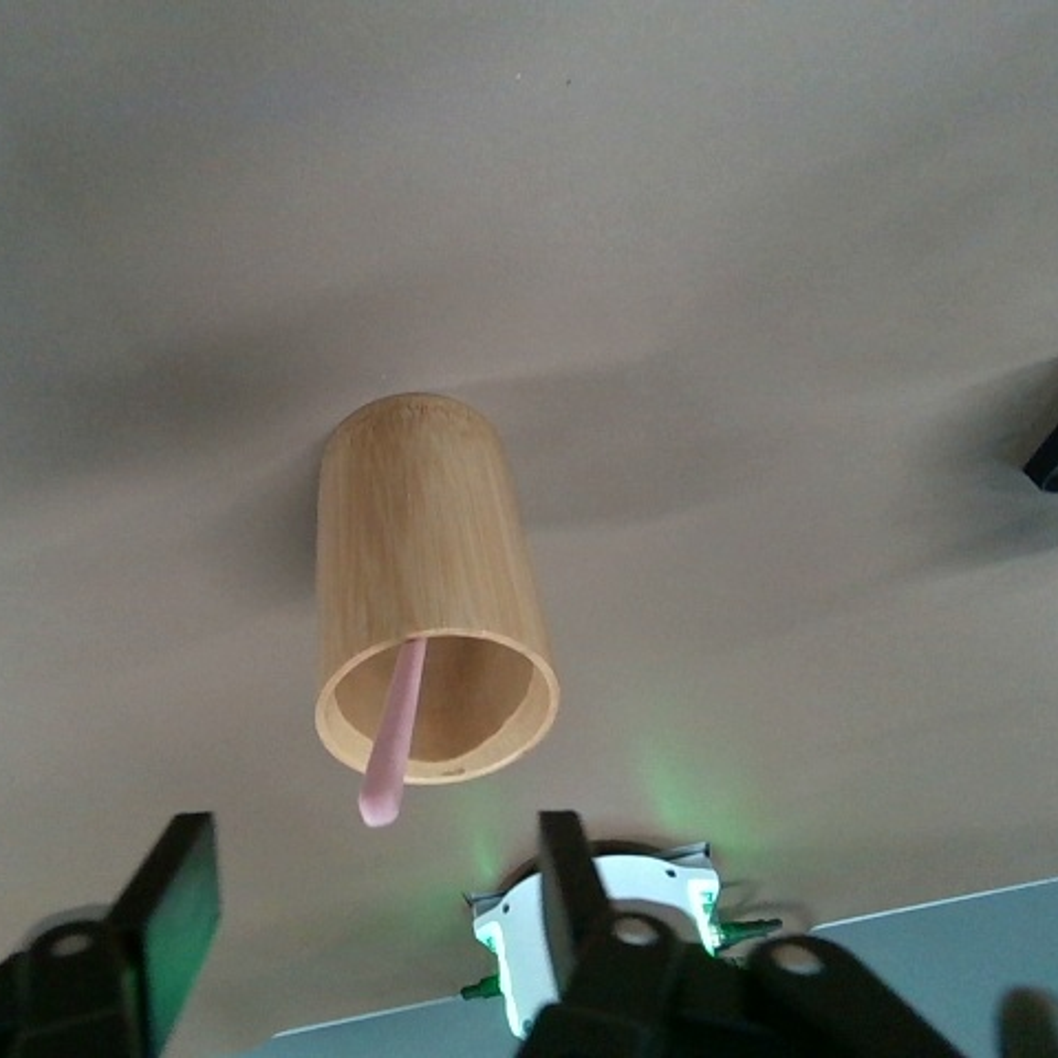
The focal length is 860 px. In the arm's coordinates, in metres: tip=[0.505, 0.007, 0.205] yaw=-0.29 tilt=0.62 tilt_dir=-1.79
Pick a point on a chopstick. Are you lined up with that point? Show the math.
Chopstick: at (393, 739)
Spot straight below the gripper: (377, 781)
Offset right in the picture: about 0.003 m
Offset up in the picture: about -0.004 m
Picture right, in the arm's axes = (cos(yaw), sin(yaw)) = (cos(-0.29), sin(-0.29)) = (0.958, -0.286)
Picture up, in the arm's axes = (-sin(yaw), cos(yaw)) = (0.286, 0.958)
Move = offset right * picture right + offset up * picture up = 0.003 * (0.958, -0.286) + (-0.004) * (0.286, 0.958) = (0.002, -0.005) m
Target = tip + move = (0.505, 0.007) + (0.002, -0.005) = (0.507, 0.002) m
Length of the move = sqrt(0.002^2 + (-0.005)^2) = 0.005 m
Lined up (within 0.02 m)? 0.005 < 0.02, so yes
